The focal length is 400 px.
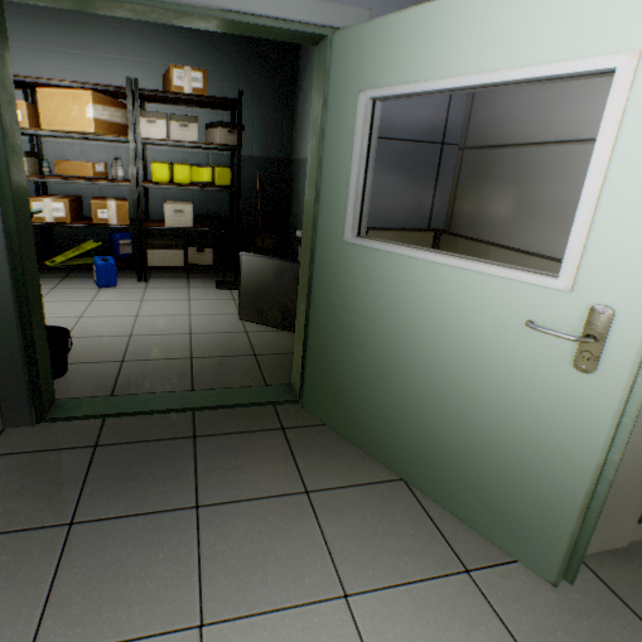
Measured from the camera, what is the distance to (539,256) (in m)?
1.81

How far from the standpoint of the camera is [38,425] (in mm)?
2132

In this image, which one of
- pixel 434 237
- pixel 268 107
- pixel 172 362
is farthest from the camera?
pixel 268 107

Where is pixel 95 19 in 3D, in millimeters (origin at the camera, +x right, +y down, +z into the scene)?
(-2649, -3531, 4391)

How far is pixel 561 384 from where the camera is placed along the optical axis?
4.73 feet

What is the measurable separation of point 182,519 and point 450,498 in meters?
1.16

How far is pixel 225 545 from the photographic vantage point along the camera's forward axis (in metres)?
1.60

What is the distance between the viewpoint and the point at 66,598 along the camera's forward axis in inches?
52.4

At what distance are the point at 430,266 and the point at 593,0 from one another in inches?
36.4

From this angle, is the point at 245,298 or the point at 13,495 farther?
the point at 245,298

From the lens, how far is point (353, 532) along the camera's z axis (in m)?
1.74

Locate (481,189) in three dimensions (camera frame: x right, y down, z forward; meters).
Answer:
(0.84, -0.70, 2.20)

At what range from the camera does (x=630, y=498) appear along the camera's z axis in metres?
1.75

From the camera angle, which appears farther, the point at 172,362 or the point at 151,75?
the point at 151,75

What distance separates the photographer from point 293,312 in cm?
344

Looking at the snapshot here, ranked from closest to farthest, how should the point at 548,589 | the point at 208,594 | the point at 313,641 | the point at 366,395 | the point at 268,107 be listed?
the point at 313,641 < the point at 208,594 < the point at 548,589 < the point at 366,395 < the point at 268,107

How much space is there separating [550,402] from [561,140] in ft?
3.58

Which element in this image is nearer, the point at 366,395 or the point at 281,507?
the point at 281,507

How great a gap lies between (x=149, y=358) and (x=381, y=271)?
2003 mm

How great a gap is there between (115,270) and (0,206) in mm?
2920

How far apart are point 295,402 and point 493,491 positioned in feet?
4.18

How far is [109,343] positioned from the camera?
3.17 meters

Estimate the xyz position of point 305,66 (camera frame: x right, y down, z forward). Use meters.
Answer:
(-0.20, -3.16, 4.89)
